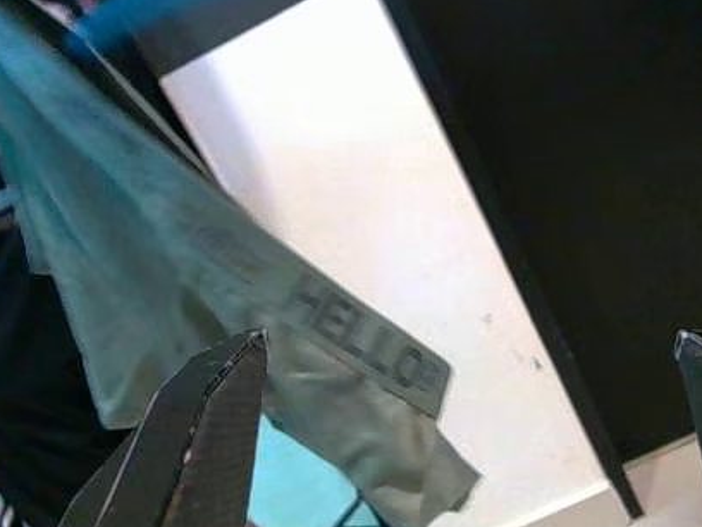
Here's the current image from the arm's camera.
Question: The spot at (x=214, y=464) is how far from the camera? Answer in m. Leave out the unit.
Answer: 0.09

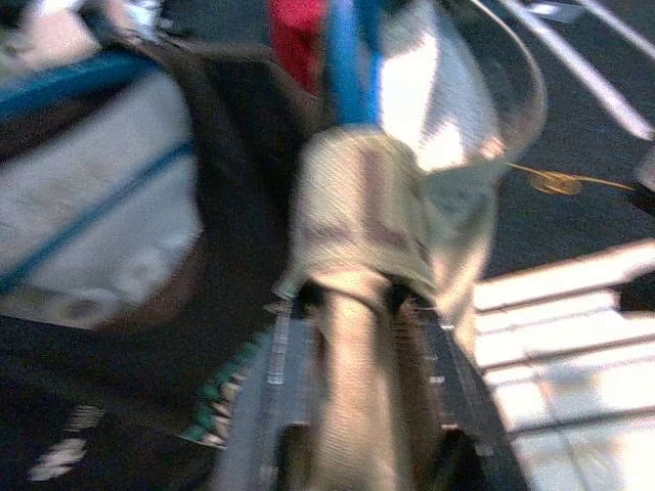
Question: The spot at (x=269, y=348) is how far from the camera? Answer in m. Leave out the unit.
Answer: 0.08

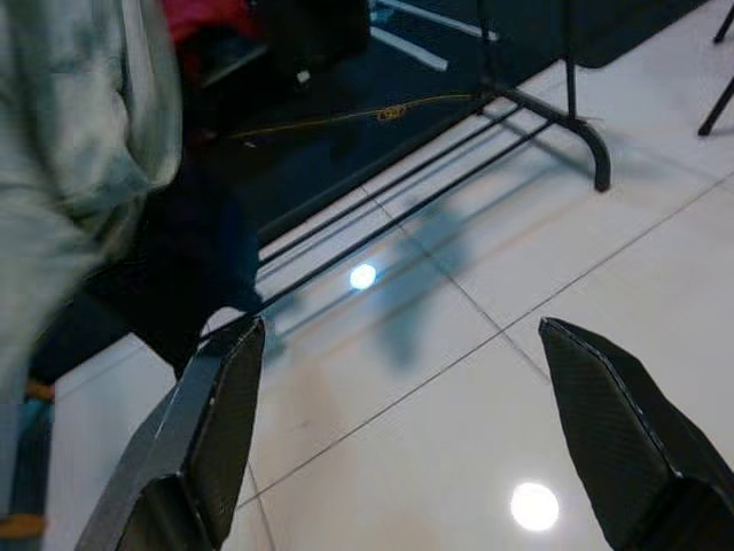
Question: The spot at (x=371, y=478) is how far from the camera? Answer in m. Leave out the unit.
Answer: 0.81

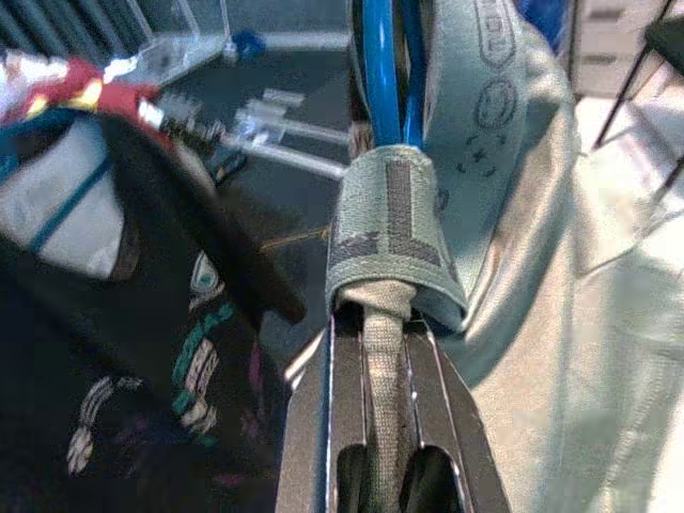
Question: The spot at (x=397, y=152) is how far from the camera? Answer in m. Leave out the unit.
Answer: 0.10

